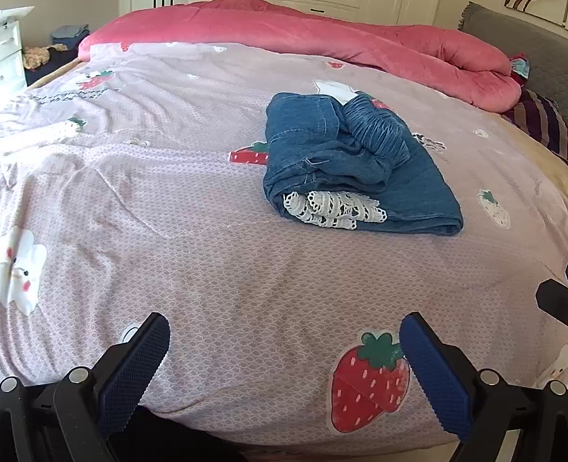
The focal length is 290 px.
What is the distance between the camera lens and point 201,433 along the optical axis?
0.455ft

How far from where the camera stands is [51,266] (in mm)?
168

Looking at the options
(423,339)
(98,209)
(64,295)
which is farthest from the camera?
(98,209)

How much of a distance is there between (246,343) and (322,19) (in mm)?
1489

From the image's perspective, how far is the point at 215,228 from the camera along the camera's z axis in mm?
220

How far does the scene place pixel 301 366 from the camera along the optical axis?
16.0cm

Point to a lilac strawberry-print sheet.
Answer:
(189,221)

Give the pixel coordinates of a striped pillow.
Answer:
(552, 124)

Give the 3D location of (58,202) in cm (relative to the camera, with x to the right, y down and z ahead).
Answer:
(-21.6, -2.9, 21.1)

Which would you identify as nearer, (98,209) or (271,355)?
(271,355)

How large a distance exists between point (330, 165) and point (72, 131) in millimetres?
355

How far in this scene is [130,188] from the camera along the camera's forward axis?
24.3 centimetres

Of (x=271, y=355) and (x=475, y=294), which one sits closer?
(x=271, y=355)

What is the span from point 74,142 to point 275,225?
294 mm

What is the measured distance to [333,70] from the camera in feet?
1.879

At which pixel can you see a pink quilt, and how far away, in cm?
(307,35), 63.6 cm

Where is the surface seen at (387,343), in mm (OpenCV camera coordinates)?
(70, 74, 172)

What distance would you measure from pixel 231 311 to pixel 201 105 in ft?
1.078

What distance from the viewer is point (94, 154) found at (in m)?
0.274

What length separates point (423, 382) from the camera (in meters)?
0.081
